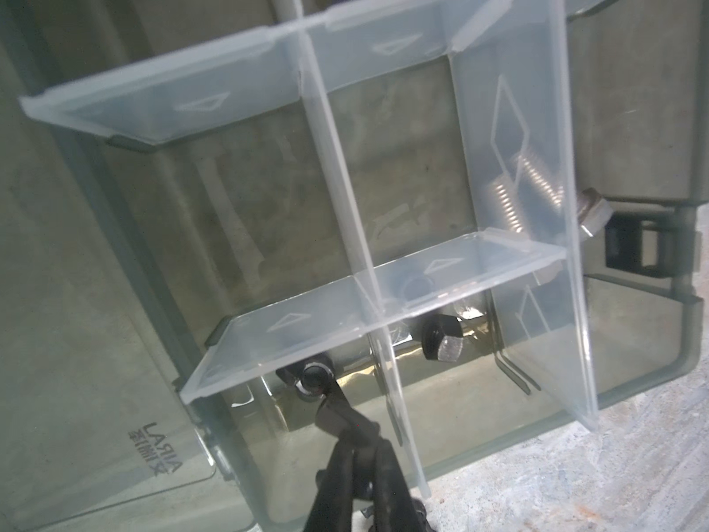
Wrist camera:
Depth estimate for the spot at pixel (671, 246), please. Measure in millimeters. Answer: Seen from the camera, the spot at pixel (671, 246) lies at a depth of 119 millimeters.
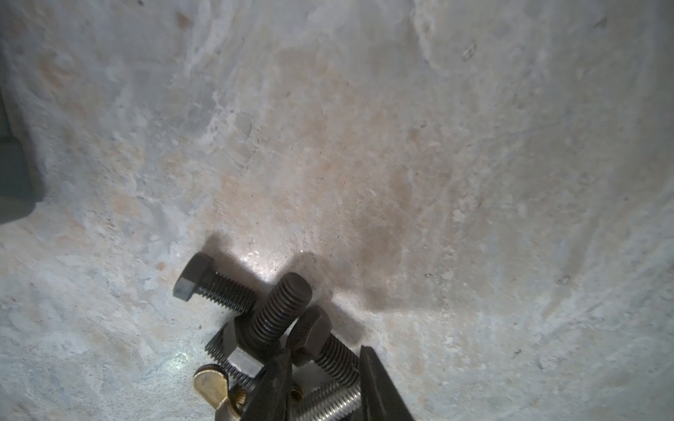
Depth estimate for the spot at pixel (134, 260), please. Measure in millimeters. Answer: Seen from the camera, the spot at pixel (134, 260) lies at a depth of 112 millimeters.
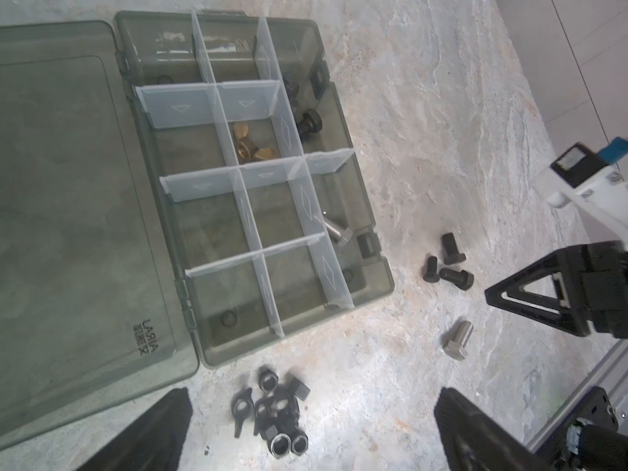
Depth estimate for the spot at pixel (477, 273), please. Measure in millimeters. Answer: Seen from the camera, the spot at pixel (477, 273) lies at a depth of 394 millimeters.
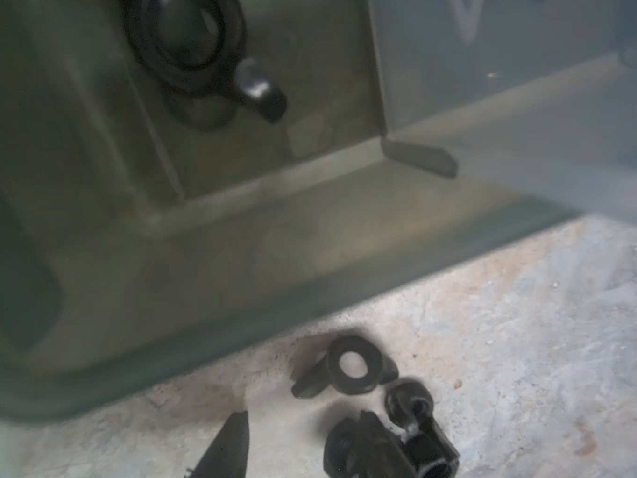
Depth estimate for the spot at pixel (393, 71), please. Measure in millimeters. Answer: Seen from the camera, the spot at pixel (393, 71) lies at a depth of 74 millimeters.
